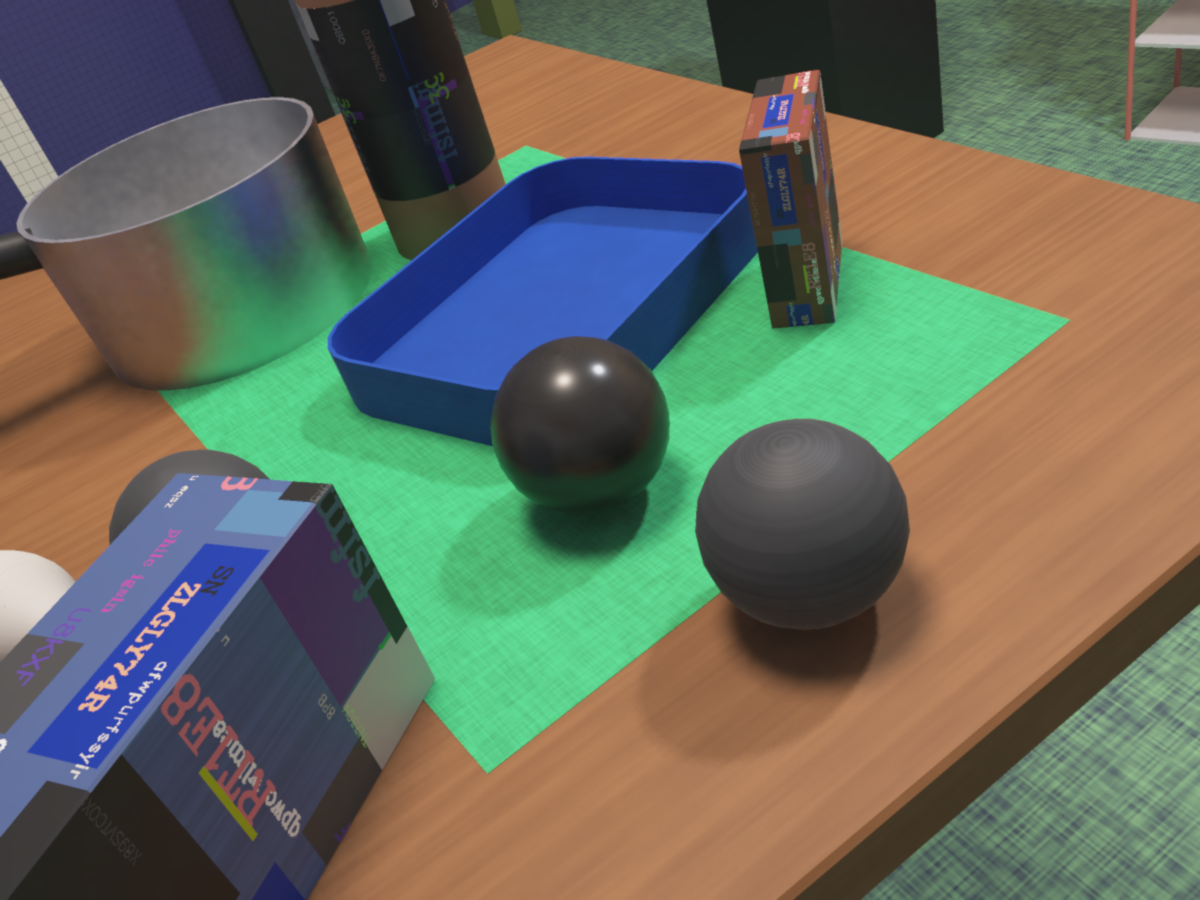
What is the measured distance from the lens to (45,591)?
15.78 inches

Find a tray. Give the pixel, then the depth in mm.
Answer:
(545, 284), 578 mm

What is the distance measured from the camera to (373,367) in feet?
1.617

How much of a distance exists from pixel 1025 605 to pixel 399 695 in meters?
0.203

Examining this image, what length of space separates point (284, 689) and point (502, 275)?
1.099ft

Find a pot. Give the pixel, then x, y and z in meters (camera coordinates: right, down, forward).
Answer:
(206, 256), at (-0.200, -0.098, 0.551)

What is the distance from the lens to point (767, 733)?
0.327 m

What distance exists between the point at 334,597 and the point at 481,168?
0.362m

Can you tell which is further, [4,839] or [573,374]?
[573,374]

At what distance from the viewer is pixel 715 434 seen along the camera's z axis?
44.6 cm

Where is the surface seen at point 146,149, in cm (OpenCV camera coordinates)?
(-27.9, -18.5, 66.8)

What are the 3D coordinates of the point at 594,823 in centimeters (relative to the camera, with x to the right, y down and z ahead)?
(-0.2, 10.9, 31.8)

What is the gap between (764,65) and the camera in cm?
217.7

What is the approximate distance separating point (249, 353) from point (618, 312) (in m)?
0.206

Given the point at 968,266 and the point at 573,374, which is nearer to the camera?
the point at 573,374

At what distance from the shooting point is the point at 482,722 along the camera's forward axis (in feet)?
1.175

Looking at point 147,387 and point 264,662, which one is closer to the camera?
point 264,662

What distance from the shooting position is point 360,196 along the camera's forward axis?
753mm

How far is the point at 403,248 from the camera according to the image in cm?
64.9
